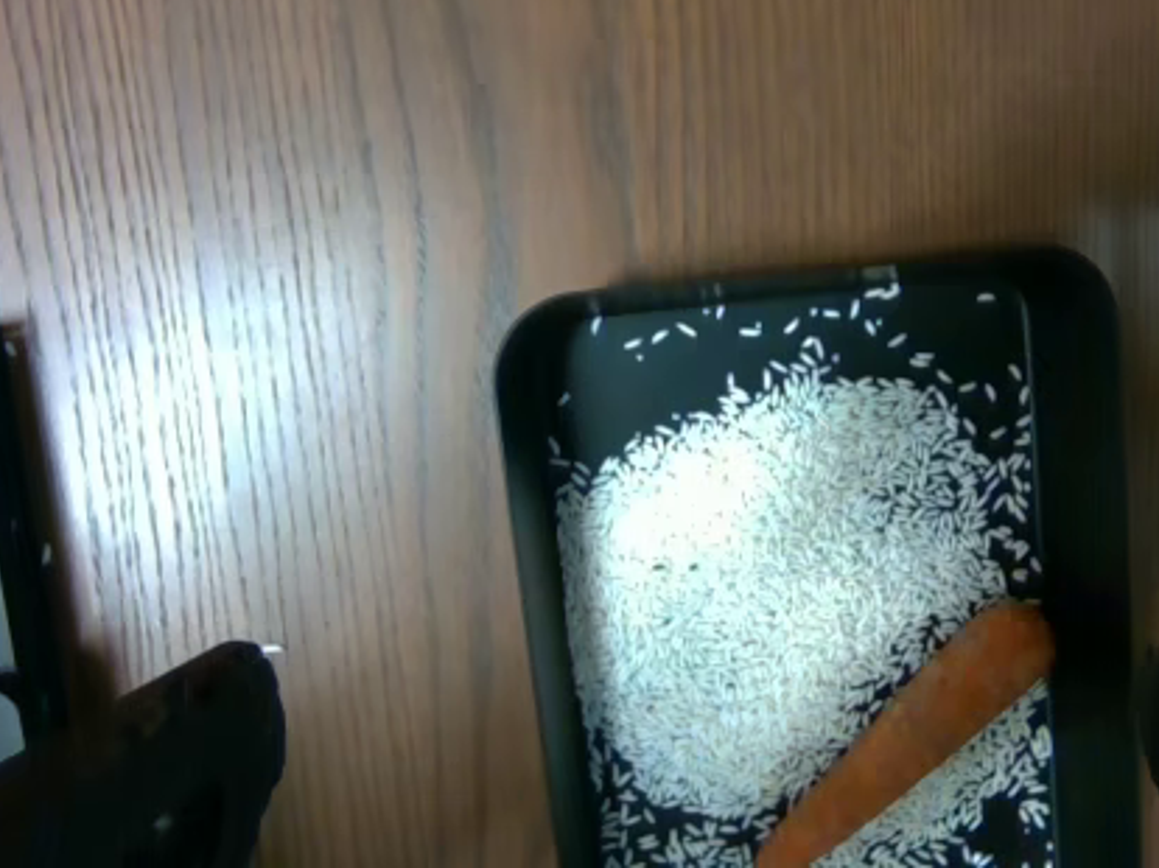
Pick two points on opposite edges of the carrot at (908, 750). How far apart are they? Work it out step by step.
Real span ~ 2.4 cm
Edge pixels: (879, 715), (927, 774)
Apparent span = sqrt((927 - 879)**2 + (774 - 715)**2) = 76 px
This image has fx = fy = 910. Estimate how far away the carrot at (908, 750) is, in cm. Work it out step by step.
Distance = focal length * real span / apparent span = 910 * 2.4 / 76 = 28.7 cm
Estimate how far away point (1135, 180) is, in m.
0.313
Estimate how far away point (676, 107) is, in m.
0.293
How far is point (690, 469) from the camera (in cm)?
30.5
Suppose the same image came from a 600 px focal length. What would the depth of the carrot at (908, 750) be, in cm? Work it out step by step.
Distance = focal length * real span / apparent span = 600 * 2.4 / 76 = 18.9 cm
